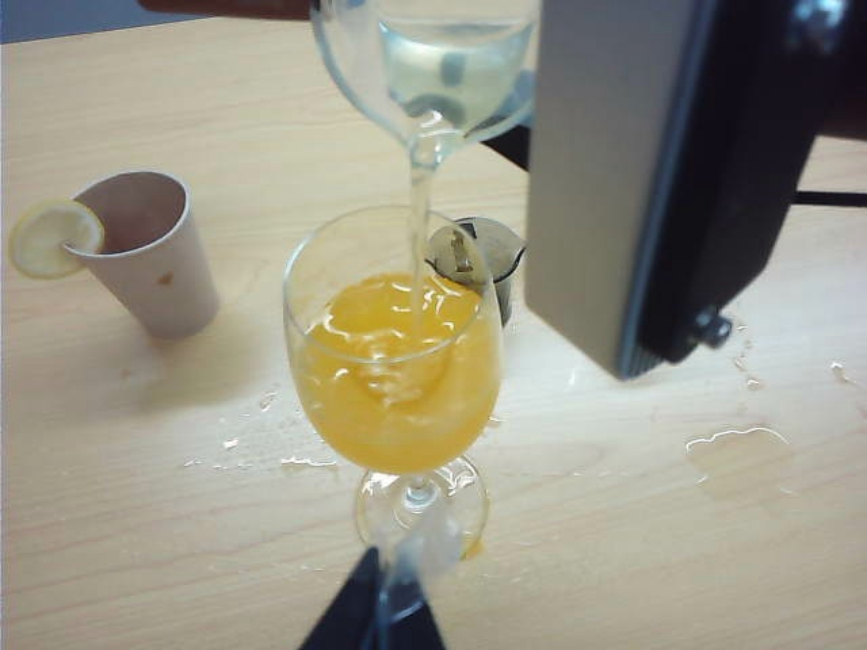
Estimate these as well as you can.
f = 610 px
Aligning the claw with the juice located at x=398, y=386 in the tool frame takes 0.01 metres left and 0.04 metres down.
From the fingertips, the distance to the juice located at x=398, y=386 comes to 0.11 metres.
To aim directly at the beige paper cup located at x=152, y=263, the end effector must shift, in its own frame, down.
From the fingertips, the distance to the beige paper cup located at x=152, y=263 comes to 0.32 metres.
